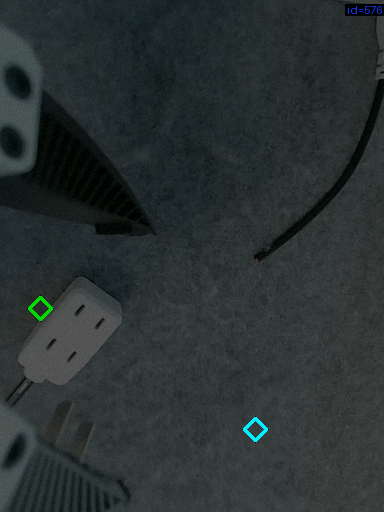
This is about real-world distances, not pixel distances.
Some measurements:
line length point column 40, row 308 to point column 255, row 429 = 107 mm
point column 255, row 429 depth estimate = 164 mm
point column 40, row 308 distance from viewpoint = 139 mm
